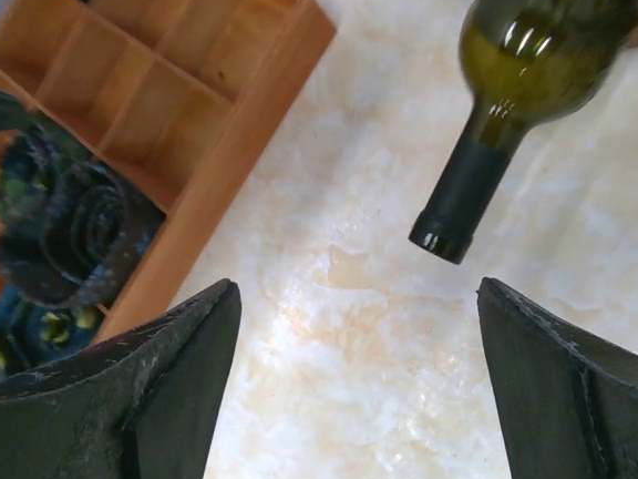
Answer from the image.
what's the forward distance to the bottle at pixel <549, 21> from the fingertips along the gripper's pointing direction
(Unit: centimetres) Approximately 12.2 centimetres.
Would a move to the left bring the gripper in line with the bottle at pixel <549, 21>? Answer yes or no. No.
